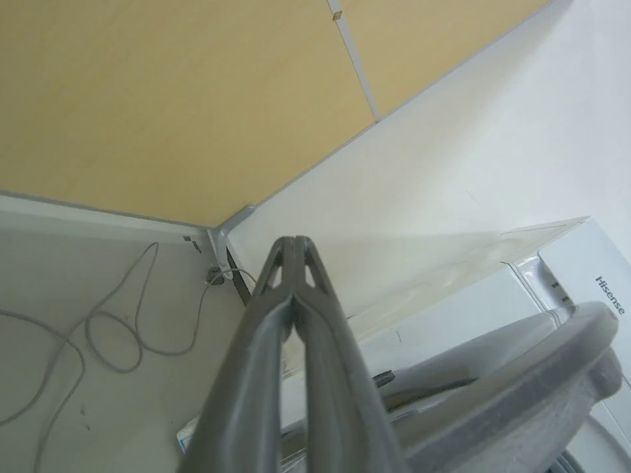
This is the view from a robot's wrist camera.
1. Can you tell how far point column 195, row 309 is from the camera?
100.7 cm.
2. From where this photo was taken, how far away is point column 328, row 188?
116.0 cm.
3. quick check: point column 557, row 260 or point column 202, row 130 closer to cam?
Point column 557, row 260.
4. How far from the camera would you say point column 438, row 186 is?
103.7 cm.
